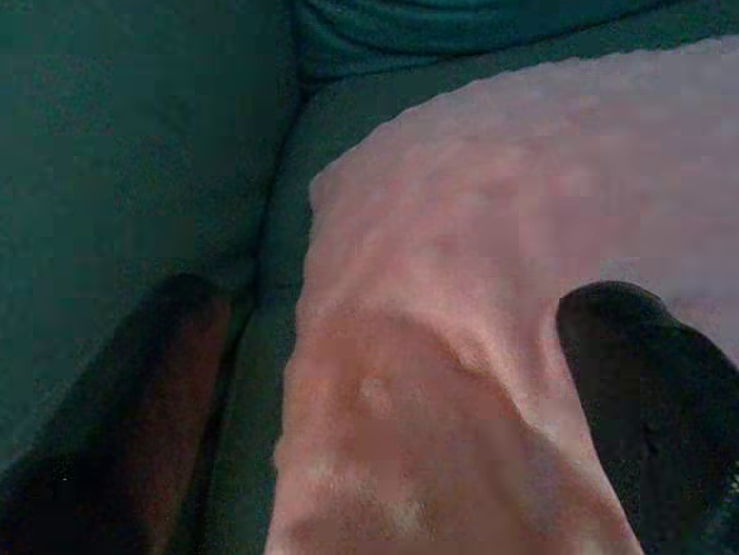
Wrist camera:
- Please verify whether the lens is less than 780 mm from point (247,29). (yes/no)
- Yes
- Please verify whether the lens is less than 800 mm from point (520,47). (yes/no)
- Yes
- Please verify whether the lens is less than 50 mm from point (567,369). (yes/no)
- No
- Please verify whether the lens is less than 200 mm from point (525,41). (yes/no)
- No
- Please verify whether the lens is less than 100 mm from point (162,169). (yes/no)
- No
